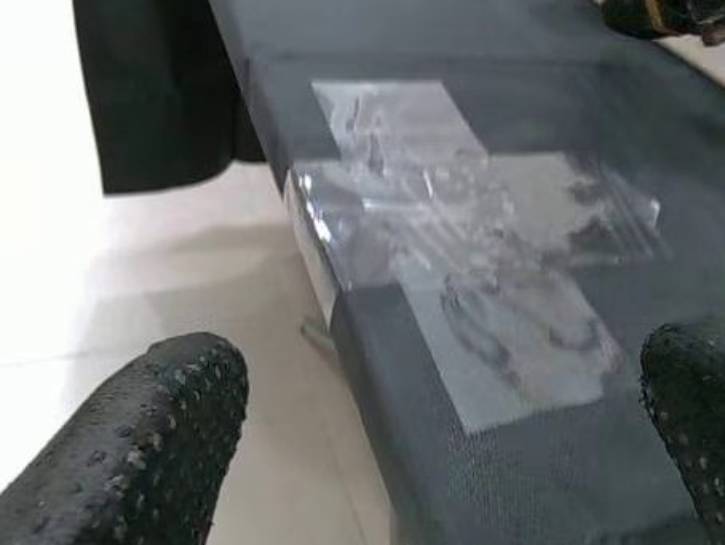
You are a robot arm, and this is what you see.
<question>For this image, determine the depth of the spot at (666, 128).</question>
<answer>26.6 cm.</answer>
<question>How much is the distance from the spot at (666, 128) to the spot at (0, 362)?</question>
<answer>89.8 cm.</answer>
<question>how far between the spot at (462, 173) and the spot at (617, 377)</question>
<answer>8.8 cm.</answer>
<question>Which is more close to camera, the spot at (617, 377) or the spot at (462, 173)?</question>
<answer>The spot at (617, 377).</answer>
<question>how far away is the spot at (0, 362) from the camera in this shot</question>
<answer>89.7 cm.</answer>
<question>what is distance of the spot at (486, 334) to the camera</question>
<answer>16.9 cm.</answer>
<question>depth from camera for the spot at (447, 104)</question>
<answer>24.9 cm.</answer>
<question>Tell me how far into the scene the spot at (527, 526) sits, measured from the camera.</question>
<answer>13.2 cm.</answer>
